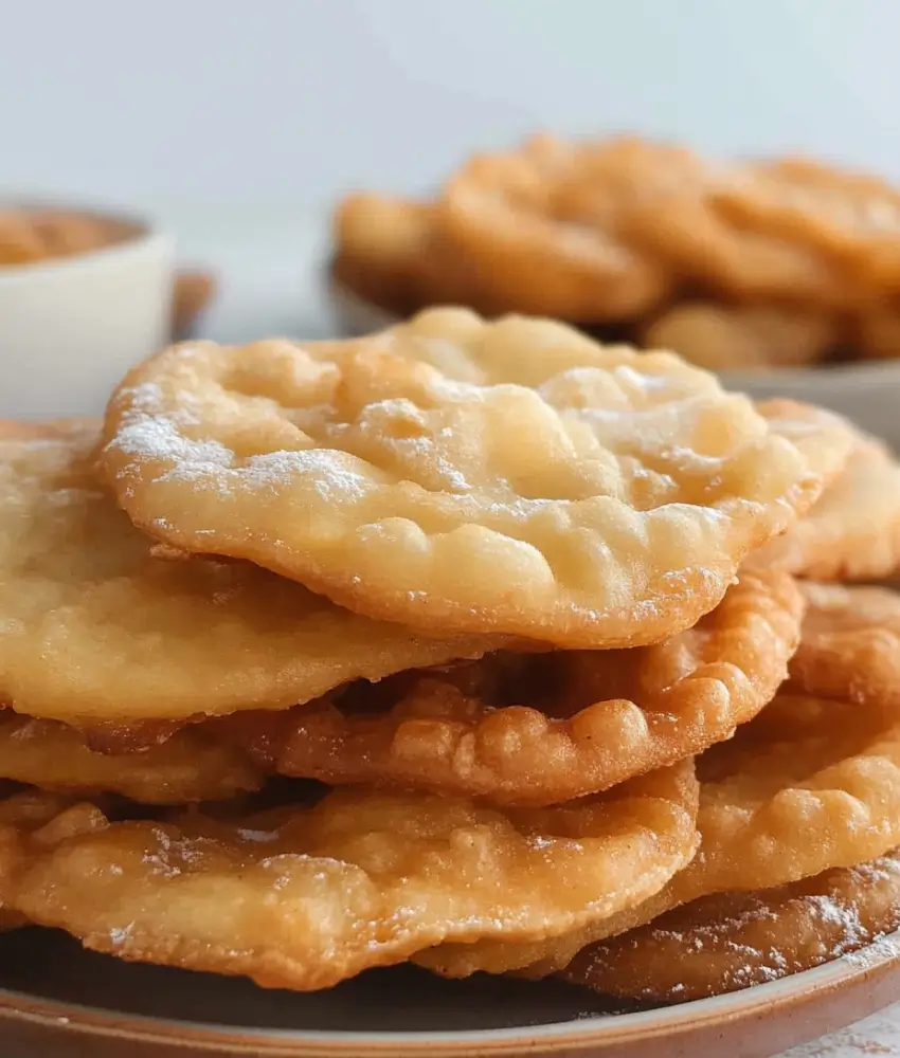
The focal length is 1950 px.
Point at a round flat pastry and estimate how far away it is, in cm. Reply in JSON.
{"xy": [470, 473], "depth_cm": 31.4}
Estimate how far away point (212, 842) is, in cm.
30.2
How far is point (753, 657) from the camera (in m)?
0.313
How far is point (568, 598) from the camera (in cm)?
29.1
